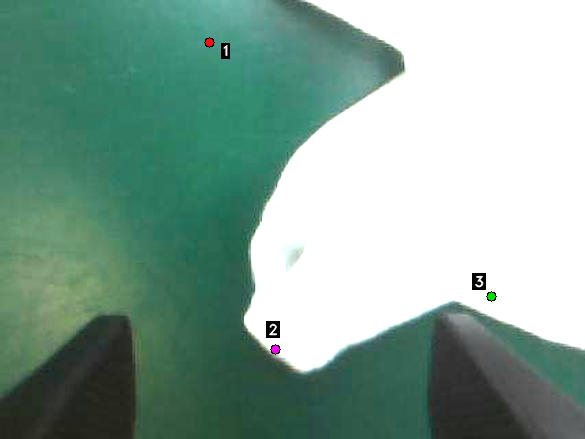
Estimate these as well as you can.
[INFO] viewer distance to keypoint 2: 17 cm
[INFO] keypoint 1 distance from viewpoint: 16 cm
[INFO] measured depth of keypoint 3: 17 cm
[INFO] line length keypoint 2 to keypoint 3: 5 cm
